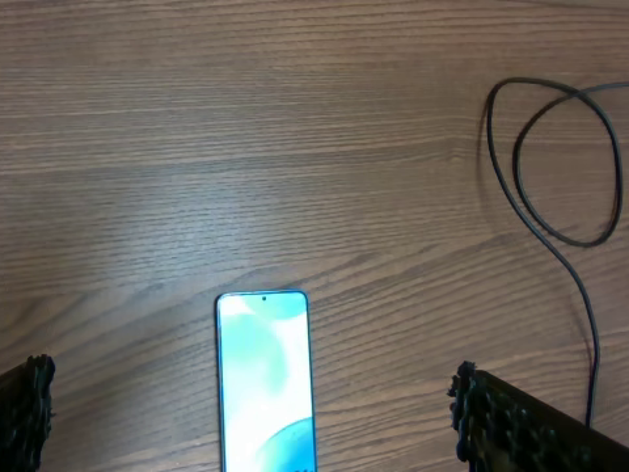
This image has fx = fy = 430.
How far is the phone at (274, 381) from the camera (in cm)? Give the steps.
Physical size ≈ 7.5 cm
Edges: (218, 384), (311, 380)
Size in the image = √((311 - 218)² + (384 - 380)²) = 93 px
Distance from the camera = focal length · physical size / size in the image = 430 · 7.5 / 93 = 34.7 cm
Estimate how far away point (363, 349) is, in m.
0.368
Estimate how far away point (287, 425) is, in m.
0.332
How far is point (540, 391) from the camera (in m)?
0.419
